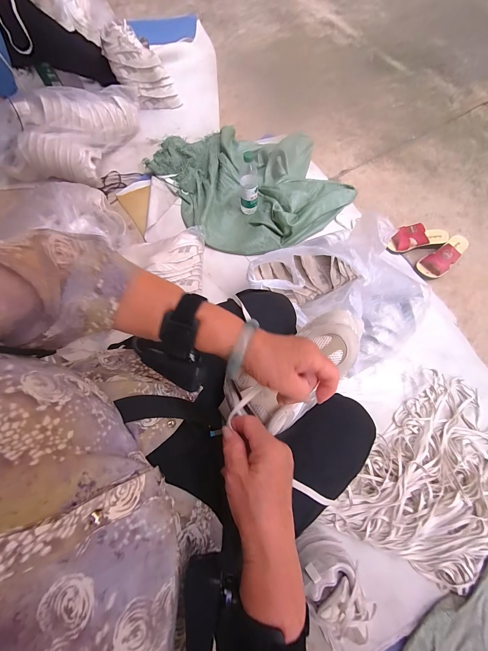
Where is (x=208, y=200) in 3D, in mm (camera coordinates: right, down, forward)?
(-129, -460, 976)

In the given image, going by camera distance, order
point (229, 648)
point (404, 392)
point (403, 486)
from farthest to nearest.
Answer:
point (404, 392), point (403, 486), point (229, 648)

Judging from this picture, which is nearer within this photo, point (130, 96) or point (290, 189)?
point (290, 189)

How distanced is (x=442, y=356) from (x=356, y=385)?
0.299m

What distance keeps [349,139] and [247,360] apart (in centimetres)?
135.9

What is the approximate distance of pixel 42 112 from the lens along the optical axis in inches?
39.96

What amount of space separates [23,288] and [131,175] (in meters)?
1.092

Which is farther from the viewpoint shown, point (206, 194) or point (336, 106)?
point (336, 106)

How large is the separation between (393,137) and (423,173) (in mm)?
229

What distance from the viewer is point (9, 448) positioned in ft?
0.465

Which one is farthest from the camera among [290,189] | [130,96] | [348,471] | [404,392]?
[130,96]

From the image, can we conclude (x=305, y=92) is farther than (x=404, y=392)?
Yes

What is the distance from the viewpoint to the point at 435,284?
944 mm

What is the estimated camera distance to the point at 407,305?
2.214ft

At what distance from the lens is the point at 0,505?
13.1 centimetres

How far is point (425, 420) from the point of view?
75.5 cm

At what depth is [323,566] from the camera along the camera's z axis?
0.516m

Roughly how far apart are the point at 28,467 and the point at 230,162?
3.666 feet

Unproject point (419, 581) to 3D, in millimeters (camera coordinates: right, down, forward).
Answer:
(427, 625, 649)

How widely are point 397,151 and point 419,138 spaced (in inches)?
5.04

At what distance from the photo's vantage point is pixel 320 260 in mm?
786

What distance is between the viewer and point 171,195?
1057mm

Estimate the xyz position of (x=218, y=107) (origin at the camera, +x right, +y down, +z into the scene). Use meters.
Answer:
(-0.117, -1.013, 1.233)
